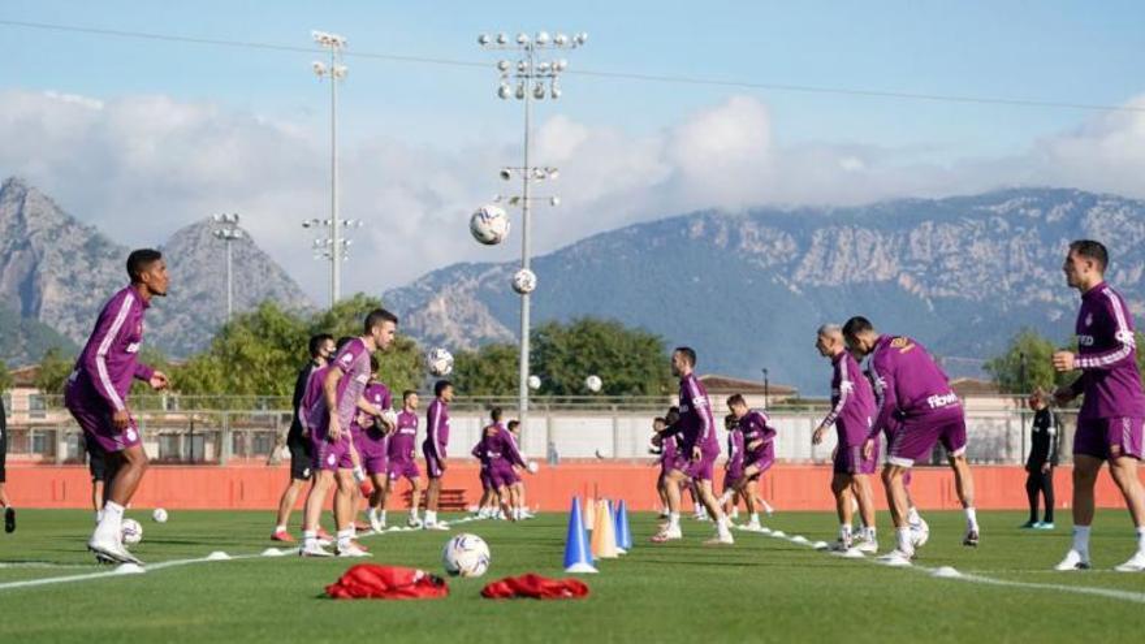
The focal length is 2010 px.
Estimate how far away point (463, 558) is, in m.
13.21
